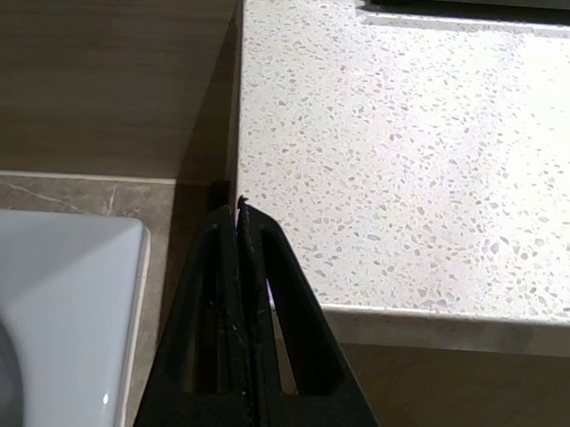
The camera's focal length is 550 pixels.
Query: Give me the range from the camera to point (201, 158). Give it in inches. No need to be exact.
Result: 20 inches
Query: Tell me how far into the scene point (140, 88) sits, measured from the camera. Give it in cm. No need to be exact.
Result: 45 centimeters
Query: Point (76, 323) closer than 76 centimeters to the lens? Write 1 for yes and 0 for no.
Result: 1
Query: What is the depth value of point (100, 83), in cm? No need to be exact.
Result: 44 centimeters
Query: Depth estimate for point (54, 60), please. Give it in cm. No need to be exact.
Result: 42 centimeters
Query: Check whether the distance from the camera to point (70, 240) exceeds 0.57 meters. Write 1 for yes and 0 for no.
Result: 0
